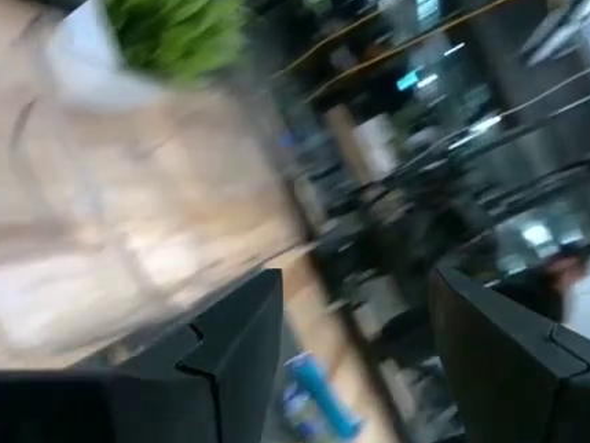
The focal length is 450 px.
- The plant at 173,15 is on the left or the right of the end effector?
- Left
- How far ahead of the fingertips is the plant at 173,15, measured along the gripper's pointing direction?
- 28.1 cm
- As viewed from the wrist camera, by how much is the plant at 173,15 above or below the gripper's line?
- Up 8.1 cm
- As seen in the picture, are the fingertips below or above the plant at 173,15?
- Below
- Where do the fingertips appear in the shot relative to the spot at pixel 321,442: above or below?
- Above
